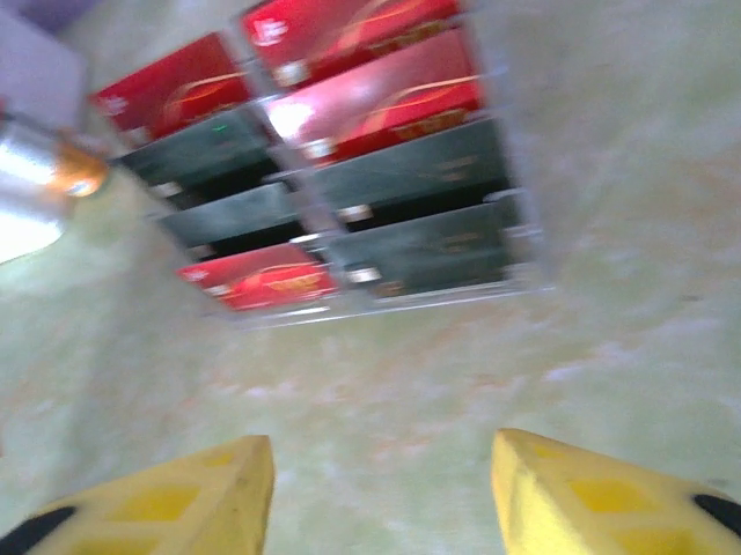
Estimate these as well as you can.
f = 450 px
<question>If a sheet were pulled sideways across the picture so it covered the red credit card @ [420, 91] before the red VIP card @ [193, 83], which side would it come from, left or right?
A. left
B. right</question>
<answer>B. right</answer>
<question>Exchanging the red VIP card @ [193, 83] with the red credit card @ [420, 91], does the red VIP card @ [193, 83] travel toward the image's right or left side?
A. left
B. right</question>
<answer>B. right</answer>
